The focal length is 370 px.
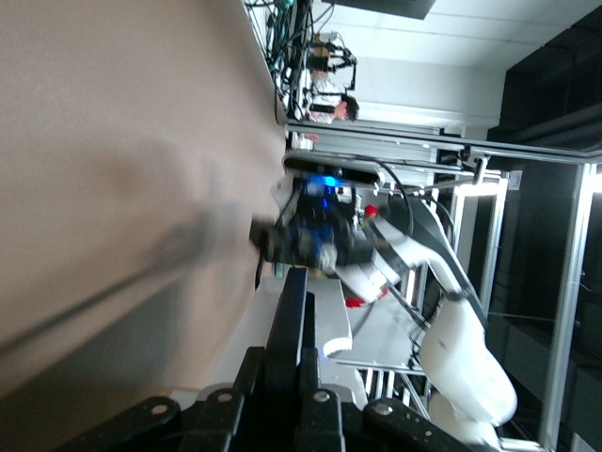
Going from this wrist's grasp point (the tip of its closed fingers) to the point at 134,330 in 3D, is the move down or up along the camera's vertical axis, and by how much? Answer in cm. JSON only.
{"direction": "down", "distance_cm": 2.8}

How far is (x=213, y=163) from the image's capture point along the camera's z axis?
0.508 m

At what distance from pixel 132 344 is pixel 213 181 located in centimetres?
26.5

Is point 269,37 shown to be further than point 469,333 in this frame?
Yes

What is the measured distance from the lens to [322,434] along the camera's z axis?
9.1cm

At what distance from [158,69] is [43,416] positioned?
272mm

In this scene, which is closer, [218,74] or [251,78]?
[218,74]

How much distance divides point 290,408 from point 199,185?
378mm

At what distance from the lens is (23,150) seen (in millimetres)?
182

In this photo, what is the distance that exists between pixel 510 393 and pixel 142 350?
607 millimetres

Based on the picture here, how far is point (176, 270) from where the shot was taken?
0.415 m

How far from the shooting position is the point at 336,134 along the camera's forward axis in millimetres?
1395

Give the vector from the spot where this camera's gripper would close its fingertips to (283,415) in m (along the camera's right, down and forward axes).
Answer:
(0.003, 0.003, -0.037)

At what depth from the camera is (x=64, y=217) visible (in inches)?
8.56

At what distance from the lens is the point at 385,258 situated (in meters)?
0.509

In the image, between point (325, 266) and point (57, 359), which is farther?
point (325, 266)

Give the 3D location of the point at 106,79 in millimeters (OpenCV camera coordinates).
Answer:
(-133, -102, 244)

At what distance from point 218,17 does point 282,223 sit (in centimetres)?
29.8

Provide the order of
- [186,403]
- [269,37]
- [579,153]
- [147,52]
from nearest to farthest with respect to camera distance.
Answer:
1. [147,52]
2. [186,403]
3. [269,37]
4. [579,153]

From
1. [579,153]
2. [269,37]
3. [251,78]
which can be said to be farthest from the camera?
[579,153]

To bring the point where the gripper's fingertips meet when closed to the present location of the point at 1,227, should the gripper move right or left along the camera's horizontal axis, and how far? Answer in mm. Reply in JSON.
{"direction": "left", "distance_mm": 135}

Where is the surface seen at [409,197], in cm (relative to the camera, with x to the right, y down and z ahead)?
(16.9, -5.2, 58.2)

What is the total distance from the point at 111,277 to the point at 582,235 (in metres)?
1.691

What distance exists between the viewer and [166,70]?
12.96 inches

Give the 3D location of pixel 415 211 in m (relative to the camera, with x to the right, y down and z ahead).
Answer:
(0.168, -0.028, 0.551)

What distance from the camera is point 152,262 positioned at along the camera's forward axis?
349 millimetres

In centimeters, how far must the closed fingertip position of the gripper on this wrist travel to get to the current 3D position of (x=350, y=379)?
5.7
